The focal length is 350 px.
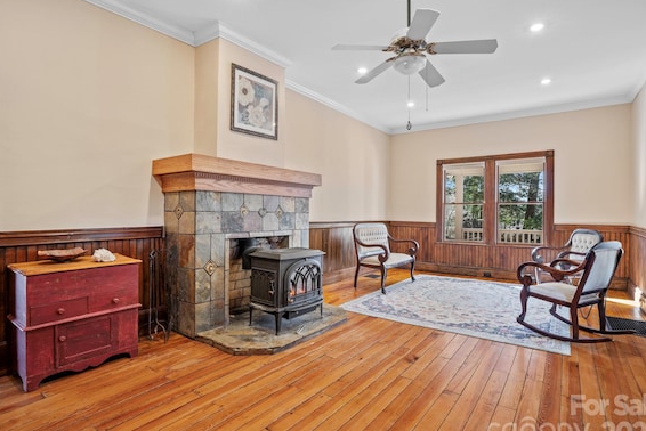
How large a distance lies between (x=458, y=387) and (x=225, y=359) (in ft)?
5.74

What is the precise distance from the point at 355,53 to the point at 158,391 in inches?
146

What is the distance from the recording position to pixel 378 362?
9.11 ft

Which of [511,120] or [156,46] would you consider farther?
[511,120]

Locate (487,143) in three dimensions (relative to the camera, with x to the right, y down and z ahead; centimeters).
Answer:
(307, -135, 657)

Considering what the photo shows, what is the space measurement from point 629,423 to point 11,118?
14.6ft

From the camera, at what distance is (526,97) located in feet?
18.0

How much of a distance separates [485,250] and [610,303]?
6.97ft

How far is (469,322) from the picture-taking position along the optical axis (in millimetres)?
3740

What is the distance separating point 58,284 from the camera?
7.96 ft

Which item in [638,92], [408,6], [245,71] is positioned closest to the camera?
[408,6]

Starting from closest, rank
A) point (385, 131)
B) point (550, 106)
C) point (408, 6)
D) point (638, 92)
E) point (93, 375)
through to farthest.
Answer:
point (93, 375)
point (408, 6)
point (638, 92)
point (550, 106)
point (385, 131)

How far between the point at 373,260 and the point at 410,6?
3474mm

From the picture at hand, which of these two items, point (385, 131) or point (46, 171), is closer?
point (46, 171)

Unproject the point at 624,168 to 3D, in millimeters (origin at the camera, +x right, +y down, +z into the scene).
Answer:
(4671, -732, 5455)

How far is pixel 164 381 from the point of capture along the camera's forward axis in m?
2.43

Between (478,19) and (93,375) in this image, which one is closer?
(93,375)

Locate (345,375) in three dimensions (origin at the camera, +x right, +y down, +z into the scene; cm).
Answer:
(16, 116, 254)

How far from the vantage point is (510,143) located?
6.34 m

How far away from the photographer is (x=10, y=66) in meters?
2.56

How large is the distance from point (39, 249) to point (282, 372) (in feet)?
6.89

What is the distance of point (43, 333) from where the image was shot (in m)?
2.35

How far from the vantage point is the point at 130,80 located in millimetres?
3231
